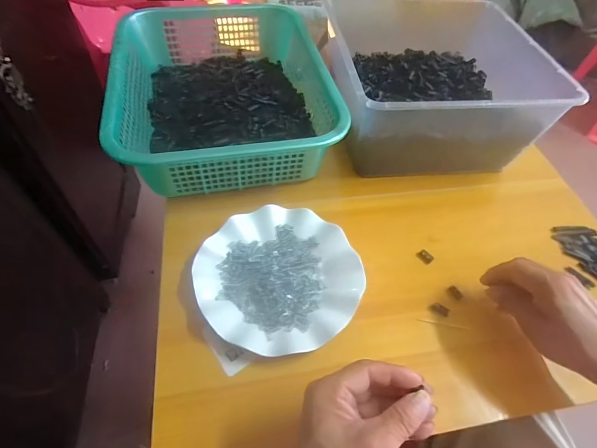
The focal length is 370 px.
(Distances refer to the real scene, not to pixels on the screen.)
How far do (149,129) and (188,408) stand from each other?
40.6 cm

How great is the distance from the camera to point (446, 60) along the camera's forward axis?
2.073ft

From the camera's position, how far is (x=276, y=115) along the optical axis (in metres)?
0.548

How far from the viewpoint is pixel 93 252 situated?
81.1cm

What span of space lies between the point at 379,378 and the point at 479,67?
23.09 inches

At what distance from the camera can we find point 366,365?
0.932ft

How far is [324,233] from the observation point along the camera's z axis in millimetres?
456

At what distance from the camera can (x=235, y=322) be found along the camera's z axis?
15.15 inches

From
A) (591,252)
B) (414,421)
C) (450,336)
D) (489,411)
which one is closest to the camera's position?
(414,421)

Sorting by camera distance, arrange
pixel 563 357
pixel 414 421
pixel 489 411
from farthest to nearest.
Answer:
pixel 489 411
pixel 563 357
pixel 414 421

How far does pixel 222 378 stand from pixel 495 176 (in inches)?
18.92

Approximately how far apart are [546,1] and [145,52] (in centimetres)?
184.3

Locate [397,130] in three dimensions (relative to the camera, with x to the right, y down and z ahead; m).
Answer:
(0.130, -0.123, 0.481)

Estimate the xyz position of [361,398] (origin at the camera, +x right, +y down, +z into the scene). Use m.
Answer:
(0.052, 0.144, 0.302)

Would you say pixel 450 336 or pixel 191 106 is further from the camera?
pixel 191 106

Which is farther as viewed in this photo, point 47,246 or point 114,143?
point 47,246

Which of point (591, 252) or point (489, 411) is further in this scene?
point (591, 252)

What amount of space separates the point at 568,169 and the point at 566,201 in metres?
1.393

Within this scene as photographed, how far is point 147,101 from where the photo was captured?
1.969 feet

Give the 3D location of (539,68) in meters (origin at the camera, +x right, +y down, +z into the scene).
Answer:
(0.343, -0.222, 0.518)

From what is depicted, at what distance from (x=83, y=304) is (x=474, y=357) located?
758mm

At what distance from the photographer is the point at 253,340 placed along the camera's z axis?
0.371 m

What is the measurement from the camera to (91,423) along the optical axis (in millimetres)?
786
